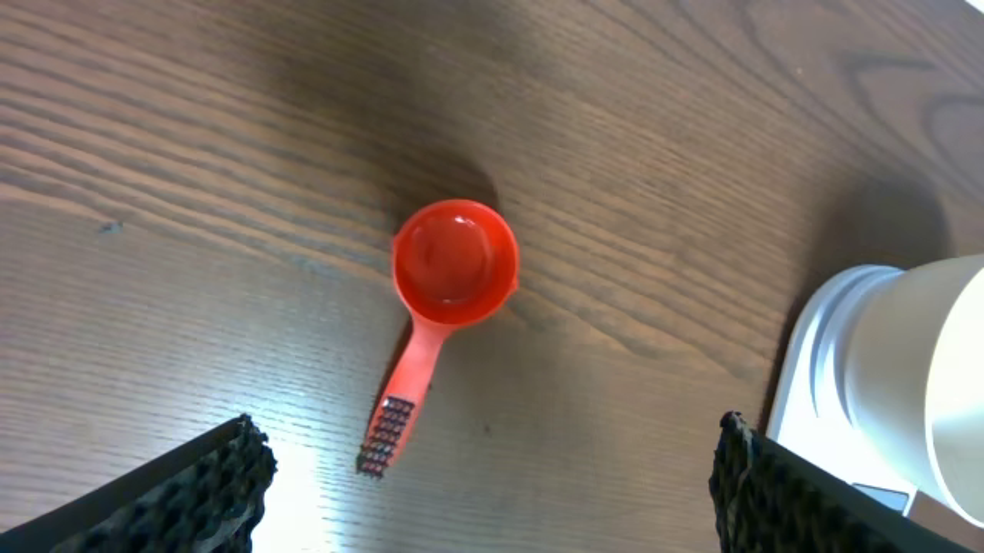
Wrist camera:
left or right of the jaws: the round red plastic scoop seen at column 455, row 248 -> left
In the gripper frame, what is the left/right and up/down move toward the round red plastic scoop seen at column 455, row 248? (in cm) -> The gripper should go 2.2 cm to the left and 3.5 cm down.
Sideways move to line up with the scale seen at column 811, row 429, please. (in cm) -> 22.2 cm to the right, more or less.
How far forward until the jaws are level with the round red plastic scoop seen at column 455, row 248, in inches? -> About 7.2 in.
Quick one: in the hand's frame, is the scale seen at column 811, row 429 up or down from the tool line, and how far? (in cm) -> The TCP, moving up or down in the gripper frame to center on the scale seen at column 811, row 429, needs to go 17.9 cm down.
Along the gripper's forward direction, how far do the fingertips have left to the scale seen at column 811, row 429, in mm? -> Roughly 196 mm.
